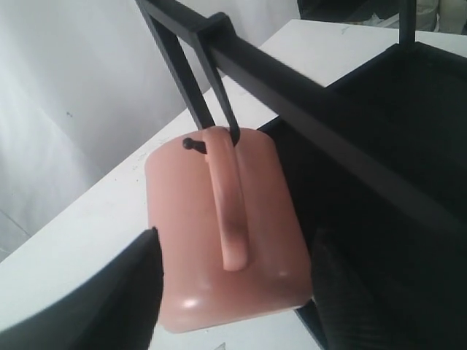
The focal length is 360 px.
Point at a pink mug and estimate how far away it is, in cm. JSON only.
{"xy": [236, 258], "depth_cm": 15.2}
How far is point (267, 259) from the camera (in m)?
0.17
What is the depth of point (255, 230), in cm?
17.0
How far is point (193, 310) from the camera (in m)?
0.17
